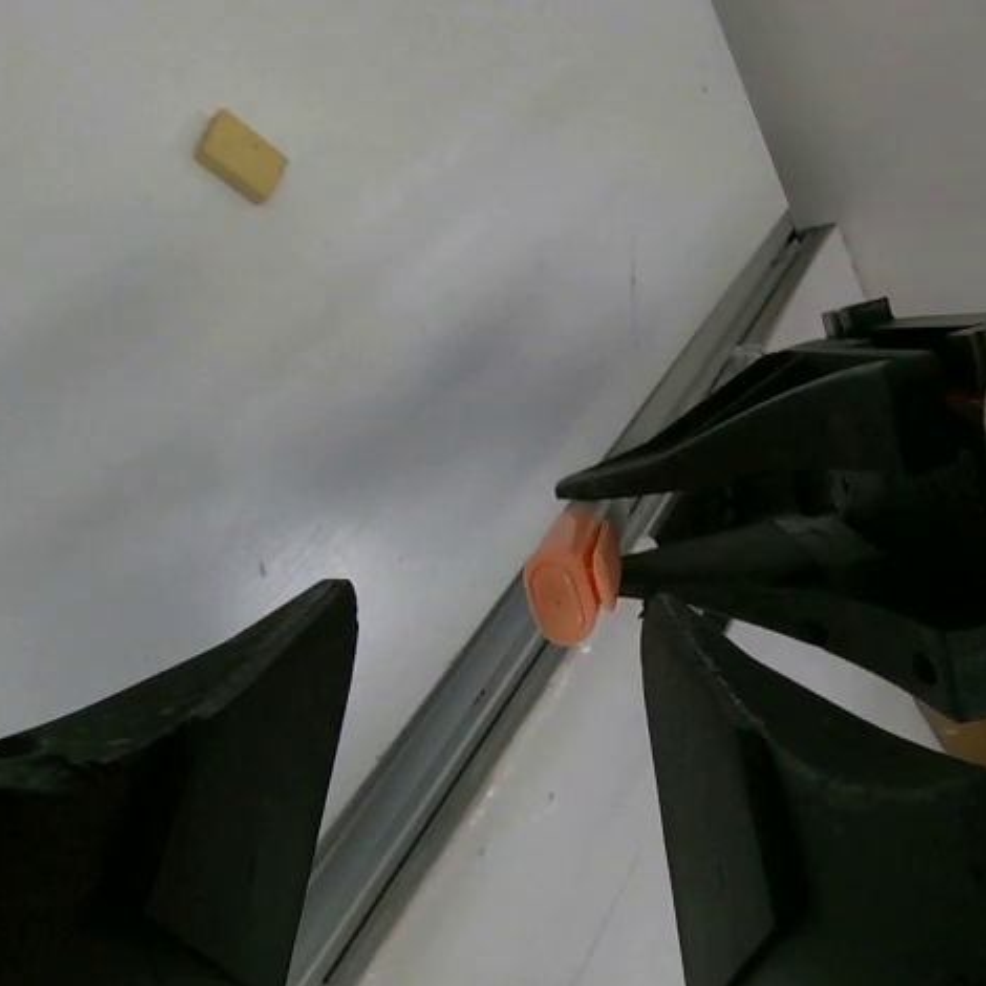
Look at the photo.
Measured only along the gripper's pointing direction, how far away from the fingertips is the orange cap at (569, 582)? about 2.4 centimetres
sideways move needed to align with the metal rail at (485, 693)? left: 1.7 centimetres
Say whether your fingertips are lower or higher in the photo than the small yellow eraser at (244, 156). lower
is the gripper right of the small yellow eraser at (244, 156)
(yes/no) yes
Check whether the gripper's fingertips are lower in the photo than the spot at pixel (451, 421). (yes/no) yes
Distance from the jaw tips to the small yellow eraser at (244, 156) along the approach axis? about 24.5 centimetres
